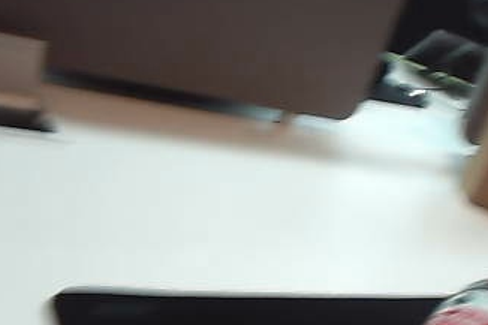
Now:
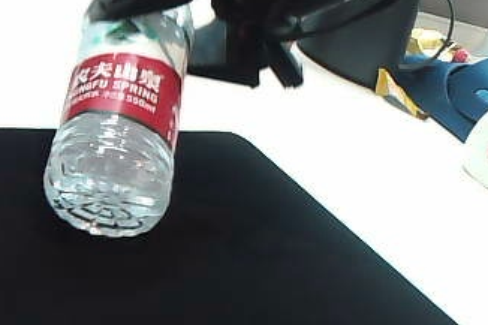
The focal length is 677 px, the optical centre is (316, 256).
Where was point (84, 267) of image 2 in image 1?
out of view
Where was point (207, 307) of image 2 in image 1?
out of view
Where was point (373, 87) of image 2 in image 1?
out of view
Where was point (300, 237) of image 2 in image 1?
out of view
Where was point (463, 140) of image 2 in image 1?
out of view
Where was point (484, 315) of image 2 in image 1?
out of view
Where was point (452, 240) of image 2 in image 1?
out of view
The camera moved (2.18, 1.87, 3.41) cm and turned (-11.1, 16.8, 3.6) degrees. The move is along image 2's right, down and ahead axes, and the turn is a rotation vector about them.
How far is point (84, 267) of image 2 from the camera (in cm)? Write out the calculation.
Match in image 1: out of view, so can't triangulate
Estimated depth ≈ 34.6 cm
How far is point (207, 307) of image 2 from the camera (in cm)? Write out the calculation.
Match in image 1: out of view, so can't triangulate
Estimated depth ≈ 36.3 cm
